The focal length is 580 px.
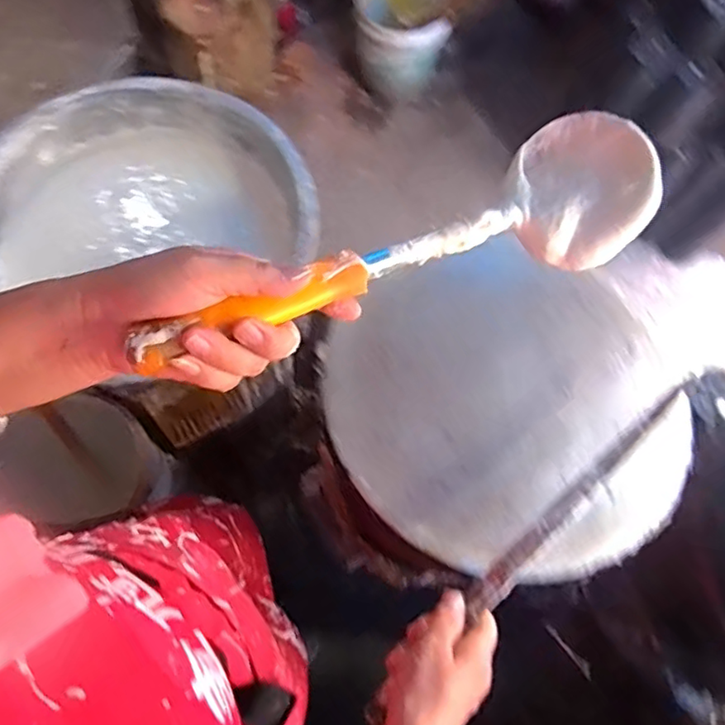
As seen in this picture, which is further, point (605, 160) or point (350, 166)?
point (350, 166)

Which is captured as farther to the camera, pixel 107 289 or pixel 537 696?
pixel 537 696

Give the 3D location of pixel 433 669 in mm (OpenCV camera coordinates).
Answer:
(49, 215, 415)

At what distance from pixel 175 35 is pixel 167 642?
162.9 cm

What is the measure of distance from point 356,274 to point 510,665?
127.0cm

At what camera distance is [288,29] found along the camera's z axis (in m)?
1.893

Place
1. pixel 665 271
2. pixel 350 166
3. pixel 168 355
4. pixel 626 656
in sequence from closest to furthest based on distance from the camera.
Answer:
pixel 168 355
pixel 626 656
pixel 665 271
pixel 350 166

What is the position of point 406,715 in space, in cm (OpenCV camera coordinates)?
(2.9, 23.9, 40.1)

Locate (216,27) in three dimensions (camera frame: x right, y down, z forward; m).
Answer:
(-0.384, -0.876, 1.488)

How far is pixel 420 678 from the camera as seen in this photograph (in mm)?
410

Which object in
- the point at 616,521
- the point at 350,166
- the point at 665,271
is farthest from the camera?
the point at 350,166

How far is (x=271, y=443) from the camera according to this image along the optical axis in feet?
4.728

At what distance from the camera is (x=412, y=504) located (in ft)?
1.813

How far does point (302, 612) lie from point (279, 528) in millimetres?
195

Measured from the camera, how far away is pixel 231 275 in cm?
30.5

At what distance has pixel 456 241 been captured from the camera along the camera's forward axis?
1.279 feet

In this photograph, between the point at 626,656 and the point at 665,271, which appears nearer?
the point at 626,656

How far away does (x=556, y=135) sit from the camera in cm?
42.9

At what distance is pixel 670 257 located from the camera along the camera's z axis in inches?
66.47

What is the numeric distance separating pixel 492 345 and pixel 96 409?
674mm

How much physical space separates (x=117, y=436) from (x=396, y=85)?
1.316 meters

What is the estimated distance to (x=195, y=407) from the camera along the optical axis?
89.0 centimetres

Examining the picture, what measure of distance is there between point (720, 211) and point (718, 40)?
457mm
